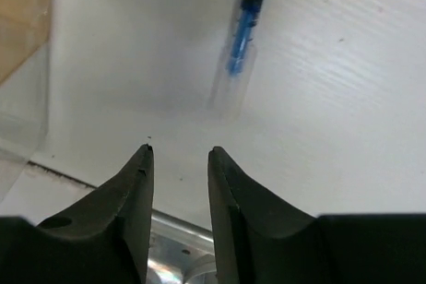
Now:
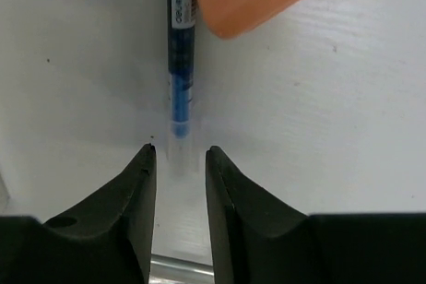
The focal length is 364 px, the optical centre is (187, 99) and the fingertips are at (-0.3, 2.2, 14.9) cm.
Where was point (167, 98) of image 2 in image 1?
[230, 37]
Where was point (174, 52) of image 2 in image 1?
out of view
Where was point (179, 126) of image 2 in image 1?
[235, 63]
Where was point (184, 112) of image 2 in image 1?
[243, 50]
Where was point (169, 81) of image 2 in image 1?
[237, 18]
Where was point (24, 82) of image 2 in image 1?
[104, 7]
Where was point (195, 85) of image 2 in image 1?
[256, 27]
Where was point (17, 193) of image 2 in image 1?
[56, 129]
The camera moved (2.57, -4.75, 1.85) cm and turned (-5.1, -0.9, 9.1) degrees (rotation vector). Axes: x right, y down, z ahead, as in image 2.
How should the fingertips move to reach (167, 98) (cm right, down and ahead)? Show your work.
In image 1: (230, 37)
Lens distortion: small
Without the rotation = (230, 37) rotated by (5.1, 0.9, -9.1) degrees = (224, -4)
Disparity in y = -4 - 98 = -102 px
Pixels from centre = -4 - 99 = -103 px
Depth = (focal length * move down - pixels from centre * move ahead) / disparity = (364 * (-4.75) - (-103) * 1.85) / (-102) = (-1729 - (-190.55)) / (-102) = -1538.45 / (-102) = 15.1 cm
Right of the camera = (x - centre x) * depth / focal length = (167 - 187) * 15.1 / 364 = -0.8 cm
Down from the camera = (y - centre y) * depth / focal length = (98 - 99) * 15.1 / 364 = 0.0 cm
Offset = (right, down, depth) - fingertips = (-0.8, 0.0, 15.1) - (-0.3, 2.2, 14.9) = (-0.5, -2.2, 0.2) cm
Between the fingers? no
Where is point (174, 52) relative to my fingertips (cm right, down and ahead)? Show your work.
In image 1: out of view, so can't triangulate
Depth by eye ~ 13.1 cm
Right of the camera = (x - centre x) * depth / focal length = (174 - 187) * 13.1 / 364 = -0.5 cm
Down from the camera = (y - centre y) * depth / focal length = (52 - 99) * 13.1 / 364 = -1.7 cm
Offset = (right, down, depth) - fingertips = (-0.5, -1.7, 13.1) - (-0.3, 2.2, 14.9) = (-0.2, -3.9, -1.8) cm
Between the fingers? no
